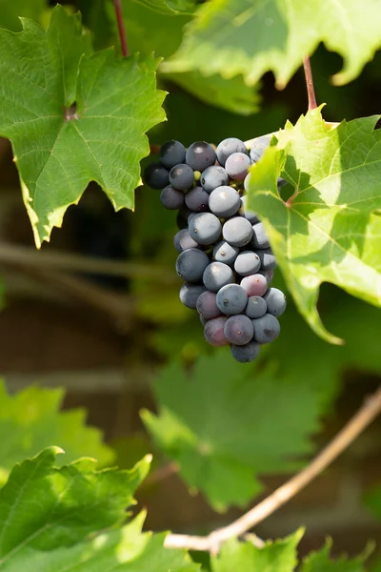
**Please estimate the real-world length of the grape bunch at pixel [221, 241], taking its longest visible dimension. (Unit: cm)**
11.1 centimetres.

**what is distance of the thin twig at pixel [310, 84] to the camera
(Unit: cm)**
51.7 centimetres.

**To pick up the dark purple grape at pixel [191, 264], how wide is it across? (Unit: cm)**
1.7 centimetres.

**the thin twig at pixel [310, 84], width
(Unit: cm)**
0.3 centimetres.

